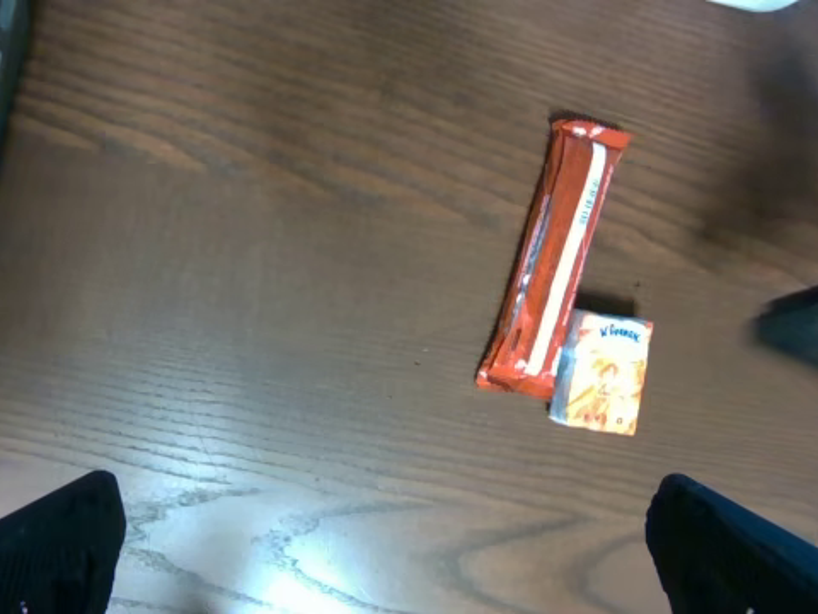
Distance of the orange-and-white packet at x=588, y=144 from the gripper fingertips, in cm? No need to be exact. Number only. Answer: 31
